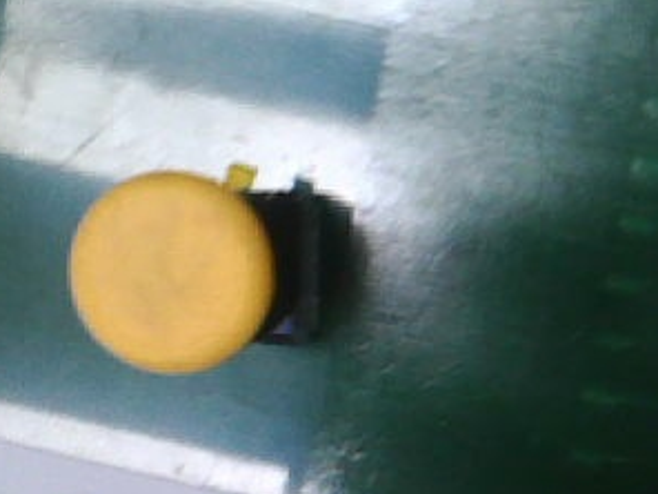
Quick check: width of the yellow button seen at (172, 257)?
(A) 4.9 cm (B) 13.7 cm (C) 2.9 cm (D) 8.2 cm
C
